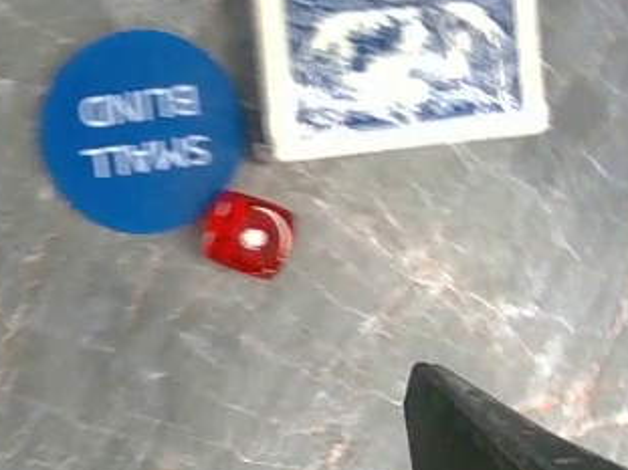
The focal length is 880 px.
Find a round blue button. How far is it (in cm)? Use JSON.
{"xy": [140, 107], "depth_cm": 20.8}
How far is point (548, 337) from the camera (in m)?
0.23
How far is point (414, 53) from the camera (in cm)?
19.9
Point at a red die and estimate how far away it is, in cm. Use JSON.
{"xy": [247, 224], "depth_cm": 20.6}
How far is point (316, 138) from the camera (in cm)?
19.8
